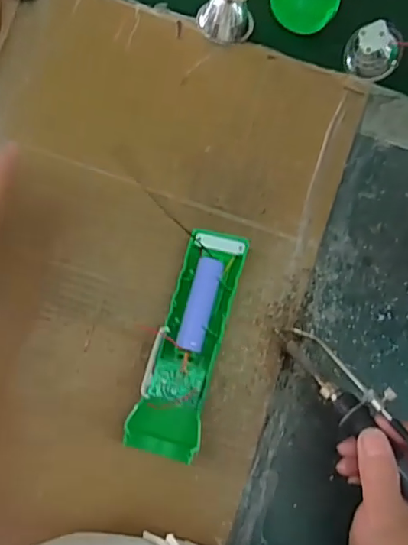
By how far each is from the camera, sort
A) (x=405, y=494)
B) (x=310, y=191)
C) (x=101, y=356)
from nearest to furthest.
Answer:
(x=405, y=494) → (x=101, y=356) → (x=310, y=191)

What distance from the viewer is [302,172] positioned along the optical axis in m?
0.399

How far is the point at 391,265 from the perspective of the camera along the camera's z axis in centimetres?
39.7

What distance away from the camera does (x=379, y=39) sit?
0.398 meters

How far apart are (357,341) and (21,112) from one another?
30.2cm

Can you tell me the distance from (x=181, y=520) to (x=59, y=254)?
0.211m

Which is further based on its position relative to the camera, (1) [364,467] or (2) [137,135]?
(2) [137,135]

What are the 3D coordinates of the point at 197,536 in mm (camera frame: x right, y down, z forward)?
(-4, 186, 335)

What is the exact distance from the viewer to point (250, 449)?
35.5cm

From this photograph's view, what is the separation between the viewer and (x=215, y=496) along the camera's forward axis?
1.128ft

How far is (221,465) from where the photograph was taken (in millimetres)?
350

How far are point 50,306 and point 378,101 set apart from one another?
0.950 ft

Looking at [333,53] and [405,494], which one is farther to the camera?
[333,53]

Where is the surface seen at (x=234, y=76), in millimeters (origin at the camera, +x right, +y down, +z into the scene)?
(22, -141, 407)

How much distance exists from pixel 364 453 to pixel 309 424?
0.071 meters

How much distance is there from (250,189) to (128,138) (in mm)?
99

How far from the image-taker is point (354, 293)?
39.1 centimetres

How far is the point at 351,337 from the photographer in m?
0.385

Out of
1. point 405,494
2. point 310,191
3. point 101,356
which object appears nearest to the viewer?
point 405,494

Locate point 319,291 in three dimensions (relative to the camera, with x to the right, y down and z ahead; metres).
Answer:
(0.087, 0.017, 0.389)

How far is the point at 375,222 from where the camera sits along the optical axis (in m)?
0.404

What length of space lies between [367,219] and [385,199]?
2.1 centimetres

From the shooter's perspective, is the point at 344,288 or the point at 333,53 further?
the point at 333,53
